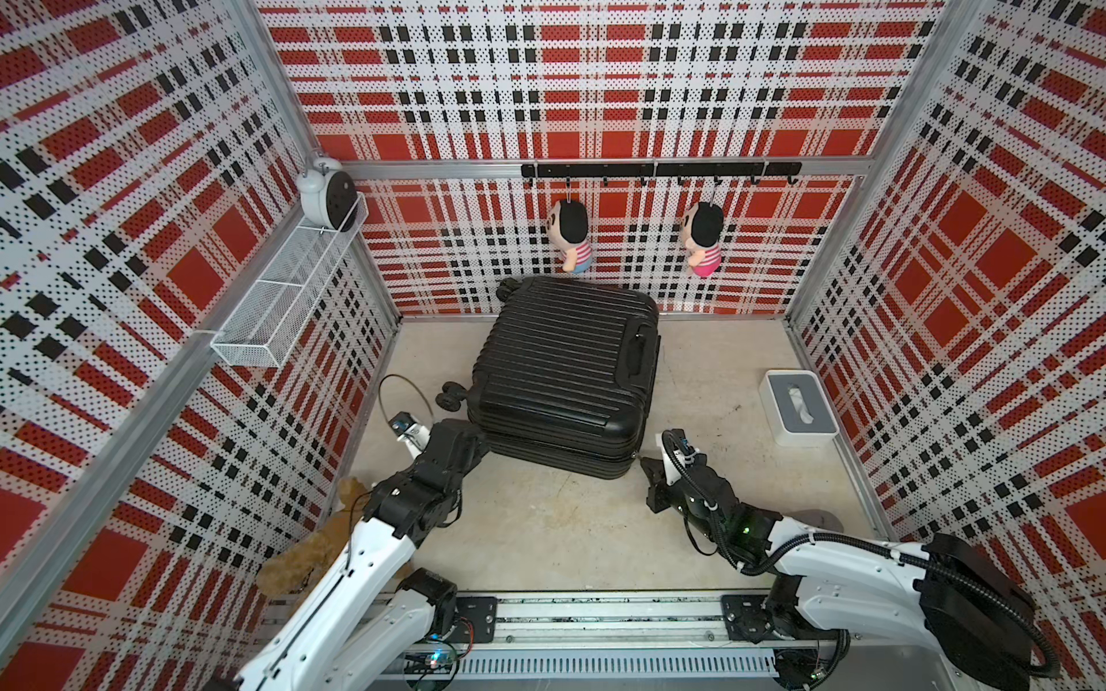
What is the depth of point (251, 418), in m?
0.734
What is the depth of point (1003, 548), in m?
0.669
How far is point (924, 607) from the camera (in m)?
0.425
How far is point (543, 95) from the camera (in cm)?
82.1
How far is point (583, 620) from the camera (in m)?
0.762
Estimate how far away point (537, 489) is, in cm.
90.9
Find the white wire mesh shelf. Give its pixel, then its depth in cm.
(267, 324), 70.5 cm
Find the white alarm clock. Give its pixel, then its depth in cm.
(329, 194), 79.4 cm
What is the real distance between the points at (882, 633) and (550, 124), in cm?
99.5
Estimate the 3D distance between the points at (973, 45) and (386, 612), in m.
1.296
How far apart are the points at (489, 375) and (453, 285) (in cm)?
47.9
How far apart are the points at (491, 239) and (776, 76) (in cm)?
70.4
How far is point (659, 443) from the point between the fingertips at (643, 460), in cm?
9.2
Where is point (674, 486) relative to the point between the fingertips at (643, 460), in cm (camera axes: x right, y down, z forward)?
3.6, 1.8, -10.5
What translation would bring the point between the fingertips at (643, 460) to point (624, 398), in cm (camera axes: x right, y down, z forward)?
-4.0, -12.4, -1.0
